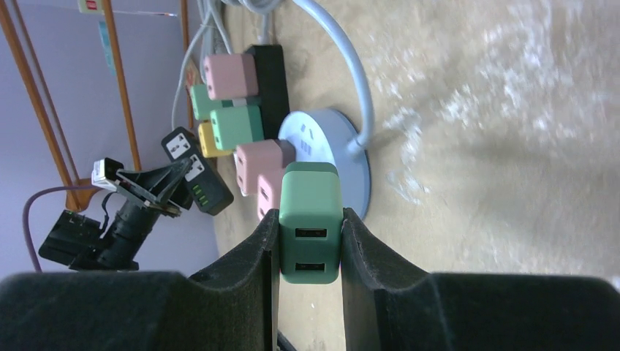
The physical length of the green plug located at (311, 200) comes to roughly 5 cm.
